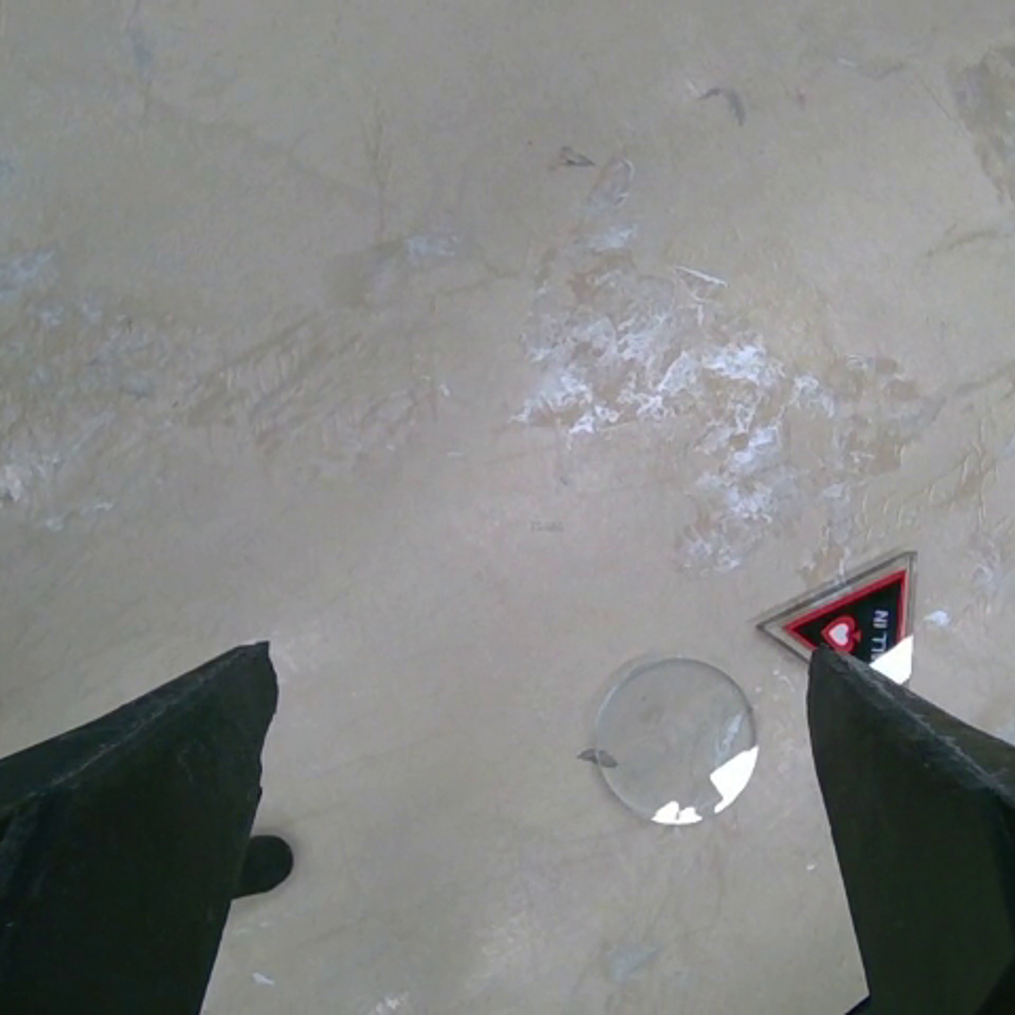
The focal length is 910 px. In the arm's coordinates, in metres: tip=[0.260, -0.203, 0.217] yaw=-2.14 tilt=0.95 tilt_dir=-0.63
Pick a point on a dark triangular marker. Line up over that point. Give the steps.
Dark triangular marker: pixel (853, 614)
Going straight down, the gripper lands at: (511, 632)
Gap right in the picture ~ 0.135 m
Gap up in the picture ~ 0.008 m
Picture right, in the arm's axes = (cos(yaw), sin(yaw)) = (cos(-2.14), sin(-2.14)) = (-0.539, -0.842)
Picture up, in the arm's axes = (-sin(yaw), cos(yaw)) = (0.842, -0.539)
Move = gap right * picture right + gap up * picture up = 0.135 * (-0.539, -0.842) + 0.008 * (0.842, -0.539) = (-0.066, -0.118) m
Goal = tip + move = (0.260, -0.203) + (-0.066, -0.118) = (0.194, -0.321) m
Length of the move = sqrt((-0.066)**2 + (-0.118)**2) = 0.135 m
Lined up before moving (within 0.02 m)? 0.135 >= 0.02, so no
